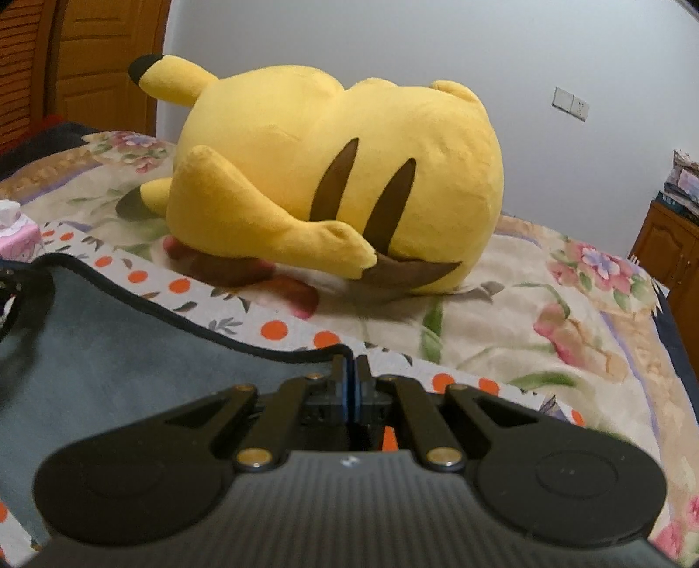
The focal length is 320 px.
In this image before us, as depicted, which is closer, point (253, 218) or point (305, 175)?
point (253, 218)

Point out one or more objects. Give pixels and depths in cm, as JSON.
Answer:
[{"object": "floral bedspread", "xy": [545, 315], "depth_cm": 37.2}]

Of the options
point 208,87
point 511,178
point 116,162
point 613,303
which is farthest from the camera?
point 511,178

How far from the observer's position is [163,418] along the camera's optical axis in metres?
0.06

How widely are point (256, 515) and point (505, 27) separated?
4.873 ft

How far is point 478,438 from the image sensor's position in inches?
2.48

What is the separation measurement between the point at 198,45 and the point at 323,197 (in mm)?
1580

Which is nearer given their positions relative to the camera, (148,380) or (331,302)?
(148,380)

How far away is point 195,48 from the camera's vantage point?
3.788 feet

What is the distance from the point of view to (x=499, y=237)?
525mm

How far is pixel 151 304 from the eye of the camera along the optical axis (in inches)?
8.98

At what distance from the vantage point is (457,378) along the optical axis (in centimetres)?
24.0

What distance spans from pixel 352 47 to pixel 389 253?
1218 mm

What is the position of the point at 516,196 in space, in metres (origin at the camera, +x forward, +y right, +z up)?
(1.222, 0.704, 0.381)

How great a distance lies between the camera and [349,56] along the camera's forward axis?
1.09 metres

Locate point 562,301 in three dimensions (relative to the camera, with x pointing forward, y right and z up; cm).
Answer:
(40.9, 31.5, -2.3)

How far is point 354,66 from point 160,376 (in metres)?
1.34

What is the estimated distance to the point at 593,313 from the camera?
0.41 metres
